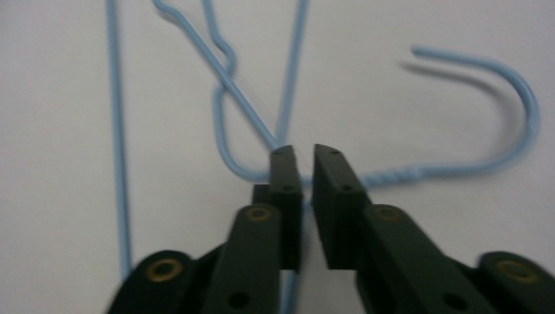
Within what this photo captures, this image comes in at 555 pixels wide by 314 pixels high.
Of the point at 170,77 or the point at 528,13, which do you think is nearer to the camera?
the point at 528,13

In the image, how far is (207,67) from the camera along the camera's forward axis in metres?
0.165

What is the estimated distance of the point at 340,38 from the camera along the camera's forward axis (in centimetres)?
14.8

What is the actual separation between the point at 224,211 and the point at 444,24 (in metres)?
0.142

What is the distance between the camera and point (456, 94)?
12.9 centimetres

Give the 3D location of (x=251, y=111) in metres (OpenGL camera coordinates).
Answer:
(-0.013, 0.024, -0.152)

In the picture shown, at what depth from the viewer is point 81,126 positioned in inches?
7.06

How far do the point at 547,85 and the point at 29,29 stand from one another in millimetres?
316

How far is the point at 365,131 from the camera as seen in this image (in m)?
0.136

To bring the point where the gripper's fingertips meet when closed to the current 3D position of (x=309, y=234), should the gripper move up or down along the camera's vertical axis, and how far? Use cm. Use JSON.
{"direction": "down", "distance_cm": 2.9}

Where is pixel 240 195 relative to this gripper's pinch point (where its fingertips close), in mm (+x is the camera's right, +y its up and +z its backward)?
(-28, -13, -33)

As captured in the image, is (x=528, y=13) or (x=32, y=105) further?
(x=32, y=105)

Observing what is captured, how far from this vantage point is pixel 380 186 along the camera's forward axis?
129 millimetres

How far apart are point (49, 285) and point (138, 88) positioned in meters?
0.126

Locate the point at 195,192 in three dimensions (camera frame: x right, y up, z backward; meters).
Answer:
(-0.043, -0.019, -0.151)

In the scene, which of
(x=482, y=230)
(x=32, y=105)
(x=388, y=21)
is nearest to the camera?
(x=482, y=230)

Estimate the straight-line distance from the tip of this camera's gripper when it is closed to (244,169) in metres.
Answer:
0.043

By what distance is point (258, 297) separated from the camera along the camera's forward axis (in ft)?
0.152

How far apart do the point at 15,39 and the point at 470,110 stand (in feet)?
0.979

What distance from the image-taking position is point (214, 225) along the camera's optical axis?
0.477 feet

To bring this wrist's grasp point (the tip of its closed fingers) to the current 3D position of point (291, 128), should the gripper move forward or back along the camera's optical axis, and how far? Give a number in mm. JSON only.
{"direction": "forward", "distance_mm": 33}

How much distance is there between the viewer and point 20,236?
0.175 metres

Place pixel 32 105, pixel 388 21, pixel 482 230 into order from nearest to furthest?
pixel 482 230 < pixel 388 21 < pixel 32 105

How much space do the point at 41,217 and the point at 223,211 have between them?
0.121m

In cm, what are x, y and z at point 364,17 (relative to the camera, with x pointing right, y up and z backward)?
(4.6, 7.2, -14.7)

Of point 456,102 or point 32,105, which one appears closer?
point 456,102
